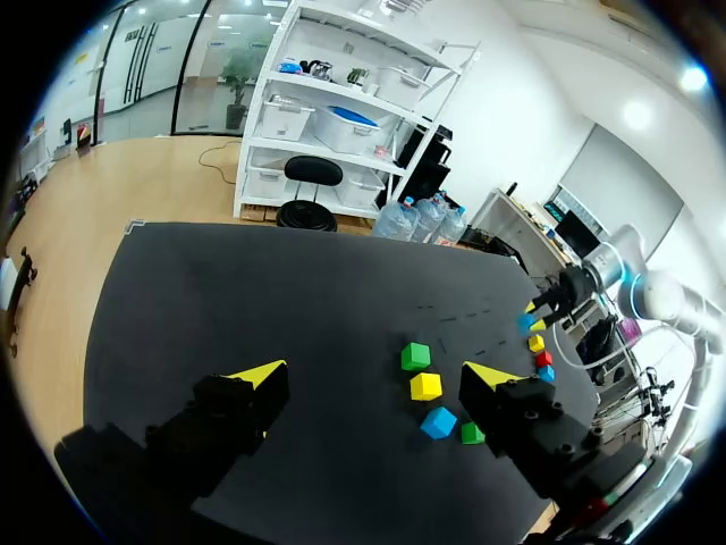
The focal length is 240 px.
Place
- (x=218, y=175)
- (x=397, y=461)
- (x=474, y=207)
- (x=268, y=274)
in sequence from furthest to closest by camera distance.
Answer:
(x=474, y=207) → (x=218, y=175) → (x=268, y=274) → (x=397, y=461)

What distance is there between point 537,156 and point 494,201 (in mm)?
885

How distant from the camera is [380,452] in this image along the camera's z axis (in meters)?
0.221

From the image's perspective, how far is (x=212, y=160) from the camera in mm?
1723

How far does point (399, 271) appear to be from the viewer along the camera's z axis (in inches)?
18.27

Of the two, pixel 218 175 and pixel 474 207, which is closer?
pixel 218 175

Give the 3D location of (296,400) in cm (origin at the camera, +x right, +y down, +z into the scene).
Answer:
(-8.5, 13.5, 22.9)

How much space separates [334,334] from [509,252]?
289.9cm

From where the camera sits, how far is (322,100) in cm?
130.1

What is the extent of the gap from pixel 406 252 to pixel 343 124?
1.047 m

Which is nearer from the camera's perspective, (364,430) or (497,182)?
(364,430)

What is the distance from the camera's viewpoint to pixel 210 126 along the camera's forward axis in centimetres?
208.5

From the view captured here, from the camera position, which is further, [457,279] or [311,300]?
[457,279]

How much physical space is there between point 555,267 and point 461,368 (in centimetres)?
308.0

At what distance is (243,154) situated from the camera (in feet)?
3.646

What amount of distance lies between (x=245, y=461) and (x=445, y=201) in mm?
2168

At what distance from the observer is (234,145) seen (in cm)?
207.4

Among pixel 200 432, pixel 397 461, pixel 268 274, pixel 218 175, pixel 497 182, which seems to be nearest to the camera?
pixel 200 432

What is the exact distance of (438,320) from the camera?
0.414 m

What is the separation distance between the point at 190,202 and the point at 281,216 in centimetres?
95.1

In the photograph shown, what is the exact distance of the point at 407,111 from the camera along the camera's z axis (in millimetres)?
1231

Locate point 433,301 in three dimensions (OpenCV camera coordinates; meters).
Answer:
(0.115, 0.046, 0.446)

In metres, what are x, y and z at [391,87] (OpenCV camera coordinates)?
(0.108, -1.136, 1.100)
